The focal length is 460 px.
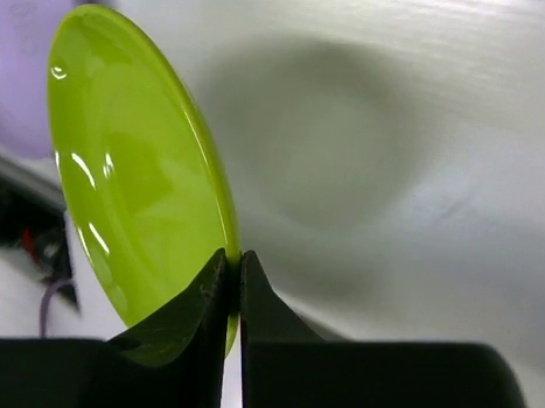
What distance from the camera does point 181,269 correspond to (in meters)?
0.200

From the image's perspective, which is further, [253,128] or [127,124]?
[253,128]

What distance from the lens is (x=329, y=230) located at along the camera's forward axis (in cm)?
25.9

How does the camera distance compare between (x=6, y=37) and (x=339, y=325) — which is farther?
(x=6, y=37)

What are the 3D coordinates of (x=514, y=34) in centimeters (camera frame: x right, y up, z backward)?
(9.6, 6.7, -18.3)

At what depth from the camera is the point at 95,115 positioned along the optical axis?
208mm

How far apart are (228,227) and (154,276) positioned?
0.098 meters

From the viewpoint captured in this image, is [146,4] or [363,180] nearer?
[363,180]

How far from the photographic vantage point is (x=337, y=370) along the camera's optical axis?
33mm

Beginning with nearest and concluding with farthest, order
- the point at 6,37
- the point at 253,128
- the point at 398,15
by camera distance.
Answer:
the point at 398,15 → the point at 253,128 → the point at 6,37

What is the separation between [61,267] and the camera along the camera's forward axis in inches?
17.00

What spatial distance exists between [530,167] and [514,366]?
10.0 cm

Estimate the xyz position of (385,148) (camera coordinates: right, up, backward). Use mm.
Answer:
(55, 27, -227)

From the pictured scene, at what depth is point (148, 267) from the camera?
22.2 cm

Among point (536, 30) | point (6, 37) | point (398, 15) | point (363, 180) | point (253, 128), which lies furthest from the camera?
point (6, 37)

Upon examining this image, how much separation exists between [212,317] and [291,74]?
0.179m

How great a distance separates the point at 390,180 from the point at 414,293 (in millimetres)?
62

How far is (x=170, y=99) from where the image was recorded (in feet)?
0.548

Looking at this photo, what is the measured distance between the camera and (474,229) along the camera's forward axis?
216 millimetres

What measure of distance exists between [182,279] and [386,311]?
0.120m

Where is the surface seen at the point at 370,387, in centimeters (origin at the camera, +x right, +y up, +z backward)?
(0.7, -1.3, -3.2)

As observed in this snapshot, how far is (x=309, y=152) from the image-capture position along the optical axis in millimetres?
251

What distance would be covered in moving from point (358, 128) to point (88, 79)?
0.130 meters
